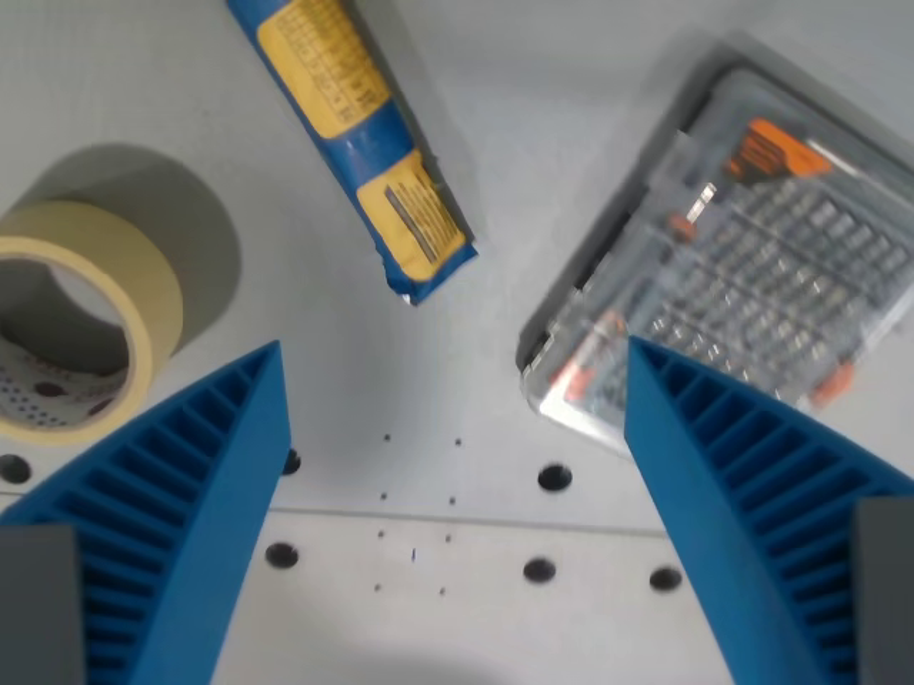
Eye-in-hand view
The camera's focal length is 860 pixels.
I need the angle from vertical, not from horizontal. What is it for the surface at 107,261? Around 1°.
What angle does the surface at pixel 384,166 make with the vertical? Around 86°.
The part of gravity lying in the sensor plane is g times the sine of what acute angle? Around 25°.
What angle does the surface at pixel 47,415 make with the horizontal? Around 88°.
